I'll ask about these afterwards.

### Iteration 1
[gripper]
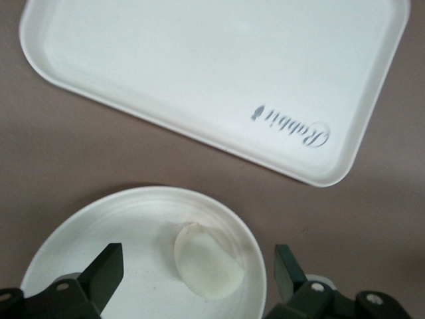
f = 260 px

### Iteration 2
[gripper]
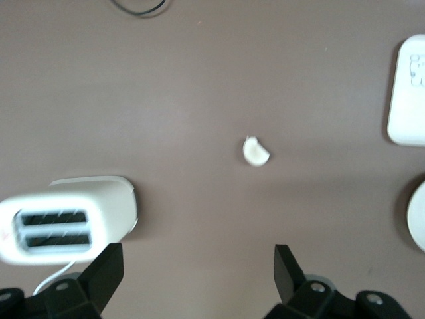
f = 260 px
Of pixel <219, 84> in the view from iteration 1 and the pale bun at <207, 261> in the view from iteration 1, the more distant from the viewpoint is pixel <219, 84> in the view from iteration 1.
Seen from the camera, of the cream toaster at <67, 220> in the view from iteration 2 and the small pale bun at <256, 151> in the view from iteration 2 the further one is the small pale bun.
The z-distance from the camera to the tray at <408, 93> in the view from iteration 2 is 54.1 cm.
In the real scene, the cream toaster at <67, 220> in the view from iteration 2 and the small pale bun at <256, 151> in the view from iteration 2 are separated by 40.0 cm, point to point.
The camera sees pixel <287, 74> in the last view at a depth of 55.6 cm.
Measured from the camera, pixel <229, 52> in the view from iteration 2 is 55.8 cm away.
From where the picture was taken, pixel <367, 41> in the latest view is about 53.9 cm away.
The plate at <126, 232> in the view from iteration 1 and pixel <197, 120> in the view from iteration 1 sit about 11.3 cm from each other.
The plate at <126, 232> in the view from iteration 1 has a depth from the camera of 21.3 cm.
